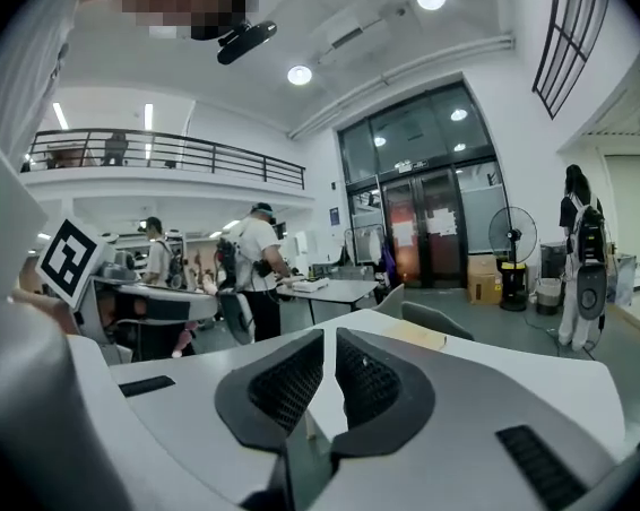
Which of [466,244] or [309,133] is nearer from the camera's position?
[466,244]

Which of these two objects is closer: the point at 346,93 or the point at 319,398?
the point at 319,398

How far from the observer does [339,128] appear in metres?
4.055

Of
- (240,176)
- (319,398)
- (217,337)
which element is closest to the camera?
(319,398)

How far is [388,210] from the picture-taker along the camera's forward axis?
12.077ft

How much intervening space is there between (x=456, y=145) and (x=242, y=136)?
4.838 metres

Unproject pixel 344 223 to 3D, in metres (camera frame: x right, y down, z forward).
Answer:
(0.617, -0.816, 4.228)

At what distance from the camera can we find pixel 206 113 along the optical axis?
274.9 cm

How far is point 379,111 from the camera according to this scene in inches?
132.60

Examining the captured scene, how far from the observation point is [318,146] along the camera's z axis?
4.436m

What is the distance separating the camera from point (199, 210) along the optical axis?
10.908 feet

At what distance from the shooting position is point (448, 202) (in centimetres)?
281.0

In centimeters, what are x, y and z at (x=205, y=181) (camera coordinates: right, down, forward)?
(-220.9, -139.5, 275.2)

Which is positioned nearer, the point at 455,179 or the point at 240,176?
the point at 455,179

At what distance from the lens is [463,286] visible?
2.736 m

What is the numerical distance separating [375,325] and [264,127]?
531.9cm

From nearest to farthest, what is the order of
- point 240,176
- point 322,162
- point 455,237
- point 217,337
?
1. point 217,337
2. point 455,237
3. point 240,176
4. point 322,162

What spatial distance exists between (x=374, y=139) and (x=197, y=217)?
4.776 m

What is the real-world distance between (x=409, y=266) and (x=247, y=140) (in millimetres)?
4902

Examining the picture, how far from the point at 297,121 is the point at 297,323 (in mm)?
5367

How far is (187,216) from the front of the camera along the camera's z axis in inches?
132.09

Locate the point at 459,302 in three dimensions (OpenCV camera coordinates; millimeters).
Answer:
(2314, 808, 2309)

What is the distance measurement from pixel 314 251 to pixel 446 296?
3448mm
